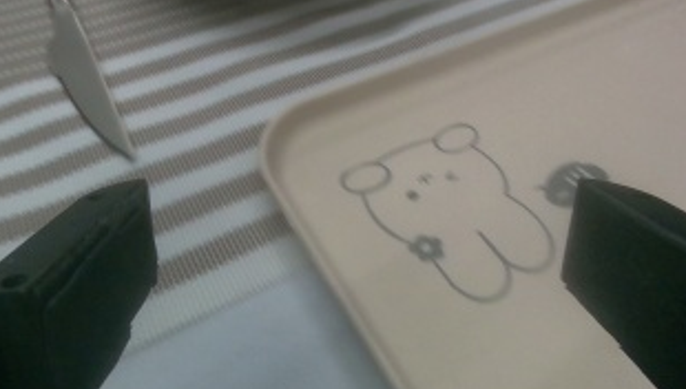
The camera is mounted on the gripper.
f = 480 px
Relative to the camera, the tray at [618, 93] sits at a depth of 24.0 centimetres.
Going straight from the tray at [618, 93] to the striped placemat at [209, 71] covers 20.0 centimetres.
In the depth comparison of point [113, 182] and the striped placemat at [209, 71], the closer one is point [113, 182].
In camera coordinates, point [302, 215] has a depth of 18.4 centimetres.
The z-distance from the camera to point [156, 376] is 14.8 centimetres.
Between point [631, 45] and point [521, 257], the one that comes first in depth is point [521, 257].
